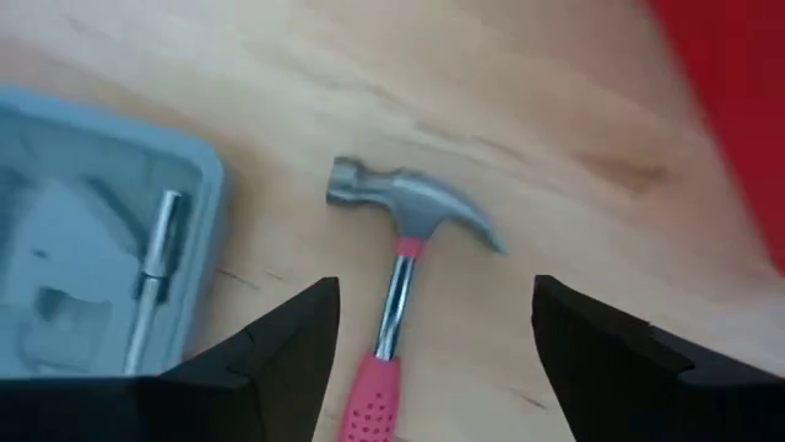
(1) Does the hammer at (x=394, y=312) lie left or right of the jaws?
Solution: Left.
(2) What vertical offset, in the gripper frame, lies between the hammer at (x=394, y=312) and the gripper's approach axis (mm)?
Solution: Down by 37 mm.
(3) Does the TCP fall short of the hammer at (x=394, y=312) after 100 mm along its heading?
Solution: No.
